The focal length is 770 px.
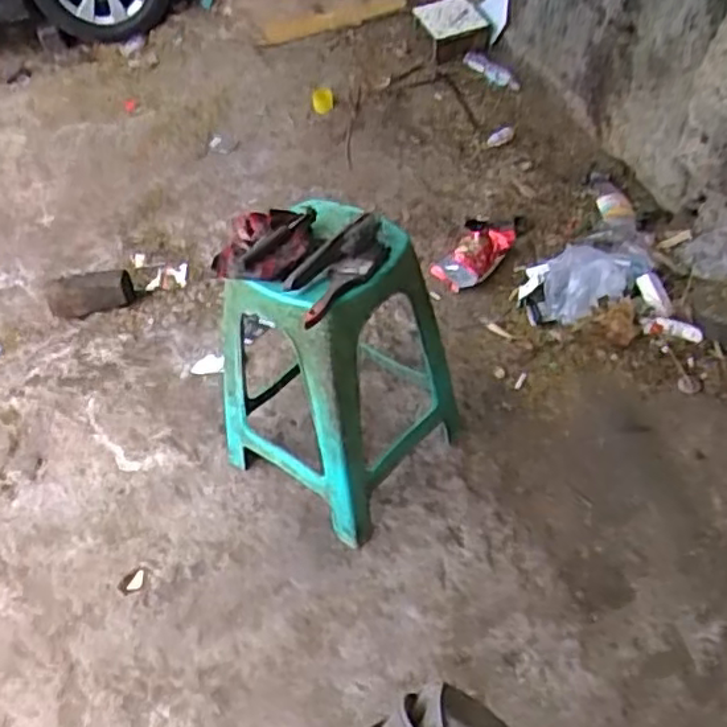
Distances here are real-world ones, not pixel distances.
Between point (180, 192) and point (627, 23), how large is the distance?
49.00 inches

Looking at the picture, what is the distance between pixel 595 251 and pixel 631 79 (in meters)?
0.522

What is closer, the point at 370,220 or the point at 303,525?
the point at 370,220

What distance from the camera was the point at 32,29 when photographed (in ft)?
8.376

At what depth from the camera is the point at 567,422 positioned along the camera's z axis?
4.835ft

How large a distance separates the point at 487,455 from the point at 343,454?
13.28 inches

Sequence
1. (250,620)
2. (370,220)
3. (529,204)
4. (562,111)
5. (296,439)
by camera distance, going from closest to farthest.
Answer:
(370,220) → (250,620) → (296,439) → (529,204) → (562,111)

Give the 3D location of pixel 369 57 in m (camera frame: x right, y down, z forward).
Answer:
(0.021, -1.059, 2.681)

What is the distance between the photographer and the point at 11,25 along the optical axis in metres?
2.493

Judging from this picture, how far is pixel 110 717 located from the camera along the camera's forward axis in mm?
1151

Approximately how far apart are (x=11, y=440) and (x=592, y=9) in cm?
174.6

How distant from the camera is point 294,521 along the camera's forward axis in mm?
1360

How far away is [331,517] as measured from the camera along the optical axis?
1334 millimetres

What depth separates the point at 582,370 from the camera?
1552 millimetres

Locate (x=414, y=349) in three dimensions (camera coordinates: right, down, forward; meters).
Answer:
(0.106, -0.029, 1.619)

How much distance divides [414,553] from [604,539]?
1.052ft

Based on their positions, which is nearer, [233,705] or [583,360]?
[233,705]

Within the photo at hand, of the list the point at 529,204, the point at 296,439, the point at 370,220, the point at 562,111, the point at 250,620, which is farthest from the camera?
the point at 562,111

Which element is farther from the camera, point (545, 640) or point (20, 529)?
point (20, 529)

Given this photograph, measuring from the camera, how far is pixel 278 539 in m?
1.344

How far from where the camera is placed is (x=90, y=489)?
1.461 m

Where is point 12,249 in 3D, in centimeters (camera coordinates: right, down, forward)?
(-90.0, -29.3, 198.8)

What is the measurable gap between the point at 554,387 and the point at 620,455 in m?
0.189
